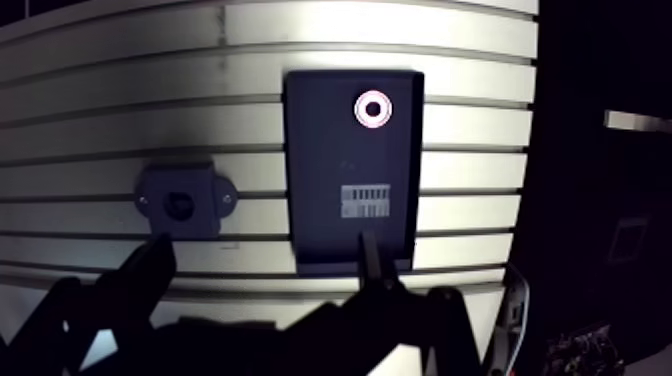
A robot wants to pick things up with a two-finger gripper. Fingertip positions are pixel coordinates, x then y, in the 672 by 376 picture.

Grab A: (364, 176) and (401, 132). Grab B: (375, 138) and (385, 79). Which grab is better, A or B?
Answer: B

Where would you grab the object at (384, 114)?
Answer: [[353, 132], [389, 85]]

